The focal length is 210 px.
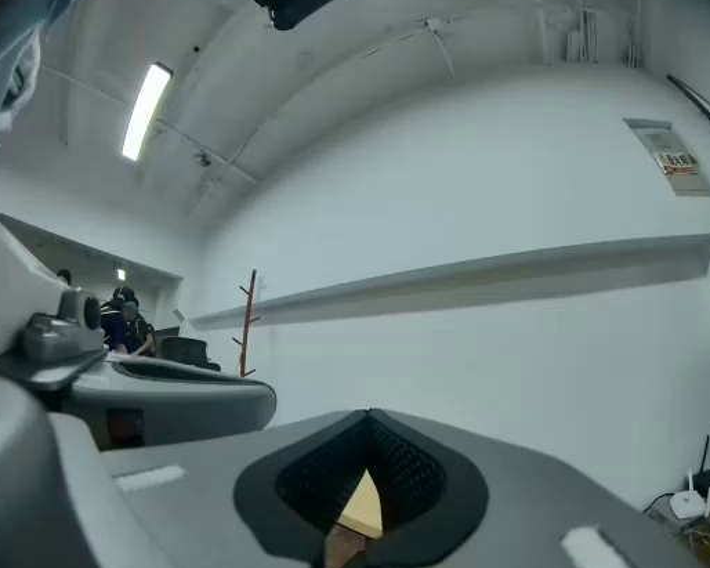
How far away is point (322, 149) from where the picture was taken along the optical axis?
5.776ft

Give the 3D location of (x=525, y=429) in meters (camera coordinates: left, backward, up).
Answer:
(-0.639, -0.524, -0.530)

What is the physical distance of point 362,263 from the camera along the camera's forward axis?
3.431 ft

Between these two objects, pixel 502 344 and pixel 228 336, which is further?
pixel 228 336

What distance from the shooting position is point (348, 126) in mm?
1666

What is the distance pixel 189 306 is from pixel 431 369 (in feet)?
11.662

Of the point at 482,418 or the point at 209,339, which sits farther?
the point at 209,339

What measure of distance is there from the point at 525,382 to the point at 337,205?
136.6 centimetres

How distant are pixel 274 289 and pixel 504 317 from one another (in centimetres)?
137.8

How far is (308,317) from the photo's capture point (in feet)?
4.465

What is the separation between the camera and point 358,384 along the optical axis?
995mm

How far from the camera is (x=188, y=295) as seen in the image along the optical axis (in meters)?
2.905

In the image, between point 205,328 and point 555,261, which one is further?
point 205,328

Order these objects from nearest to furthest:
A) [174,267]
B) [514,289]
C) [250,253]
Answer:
[514,289], [250,253], [174,267]

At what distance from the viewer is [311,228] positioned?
1400 millimetres

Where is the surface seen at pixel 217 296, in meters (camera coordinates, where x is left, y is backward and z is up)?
(1.518, -2.093, -0.108)

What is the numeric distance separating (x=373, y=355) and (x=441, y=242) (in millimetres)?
627

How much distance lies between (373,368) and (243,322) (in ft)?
4.796

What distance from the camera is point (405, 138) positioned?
1.190 meters

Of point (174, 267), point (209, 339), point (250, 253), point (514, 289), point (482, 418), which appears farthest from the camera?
point (174, 267)

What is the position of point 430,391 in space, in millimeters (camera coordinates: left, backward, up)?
(-323, -789, -461)

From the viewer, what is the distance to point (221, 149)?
6.498 ft

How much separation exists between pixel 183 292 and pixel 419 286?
3.585 meters
